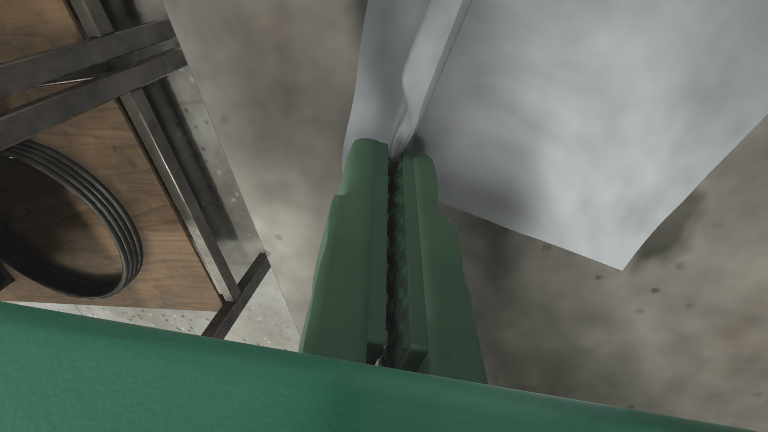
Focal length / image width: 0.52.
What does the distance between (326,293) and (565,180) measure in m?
0.117

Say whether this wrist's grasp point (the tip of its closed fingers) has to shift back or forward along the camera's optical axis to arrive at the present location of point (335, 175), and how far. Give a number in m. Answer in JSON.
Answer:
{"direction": "forward", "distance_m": 0.032}

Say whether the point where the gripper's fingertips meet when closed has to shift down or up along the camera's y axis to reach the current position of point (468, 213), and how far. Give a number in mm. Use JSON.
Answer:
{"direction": "down", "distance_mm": 23}

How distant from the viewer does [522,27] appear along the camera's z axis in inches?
5.07

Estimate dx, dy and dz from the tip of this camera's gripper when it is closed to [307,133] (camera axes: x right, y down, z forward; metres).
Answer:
(-0.032, -0.009, 0.023)

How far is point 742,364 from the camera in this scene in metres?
0.187

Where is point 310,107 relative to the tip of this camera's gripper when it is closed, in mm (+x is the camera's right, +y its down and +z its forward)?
(-29, -18, 17)

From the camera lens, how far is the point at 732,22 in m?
0.116

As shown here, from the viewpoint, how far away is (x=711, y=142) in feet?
0.444

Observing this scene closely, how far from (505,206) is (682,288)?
0.083m

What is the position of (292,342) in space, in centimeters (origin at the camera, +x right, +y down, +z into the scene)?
(-38.2, 52.9, 171.9)

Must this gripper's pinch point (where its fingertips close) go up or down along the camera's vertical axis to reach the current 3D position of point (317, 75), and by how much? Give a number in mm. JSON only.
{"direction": "up", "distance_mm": 28}

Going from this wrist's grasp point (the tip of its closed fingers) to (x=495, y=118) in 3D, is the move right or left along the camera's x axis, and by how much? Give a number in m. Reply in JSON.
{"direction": "right", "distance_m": 0.039}

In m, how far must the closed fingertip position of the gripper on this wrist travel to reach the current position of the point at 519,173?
0.053

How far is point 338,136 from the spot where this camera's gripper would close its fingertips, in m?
0.029

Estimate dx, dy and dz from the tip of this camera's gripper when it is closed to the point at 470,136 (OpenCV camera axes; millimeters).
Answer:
(31, -5, 8)

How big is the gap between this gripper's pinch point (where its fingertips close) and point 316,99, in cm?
3.7

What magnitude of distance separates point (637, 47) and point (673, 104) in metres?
0.023

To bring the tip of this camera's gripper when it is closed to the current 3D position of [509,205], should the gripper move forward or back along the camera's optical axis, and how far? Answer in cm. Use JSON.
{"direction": "forward", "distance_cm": 2.1}

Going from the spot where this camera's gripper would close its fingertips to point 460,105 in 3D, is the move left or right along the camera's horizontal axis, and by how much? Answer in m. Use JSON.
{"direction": "right", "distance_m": 0.027}
